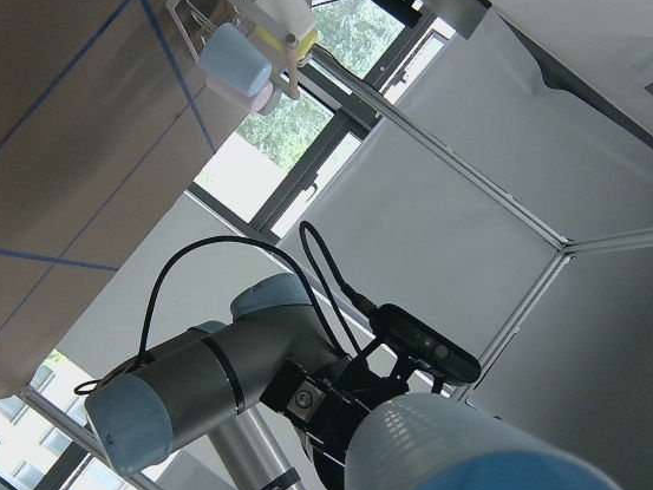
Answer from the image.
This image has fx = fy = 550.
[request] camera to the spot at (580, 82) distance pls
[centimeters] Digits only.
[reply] 294.2
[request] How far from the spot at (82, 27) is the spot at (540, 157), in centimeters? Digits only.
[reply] 258.3
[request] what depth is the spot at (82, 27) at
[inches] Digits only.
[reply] 24.9
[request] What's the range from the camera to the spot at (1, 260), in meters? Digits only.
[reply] 0.832
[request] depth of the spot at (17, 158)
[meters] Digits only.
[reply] 0.691
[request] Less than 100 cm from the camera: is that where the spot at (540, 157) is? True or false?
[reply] False
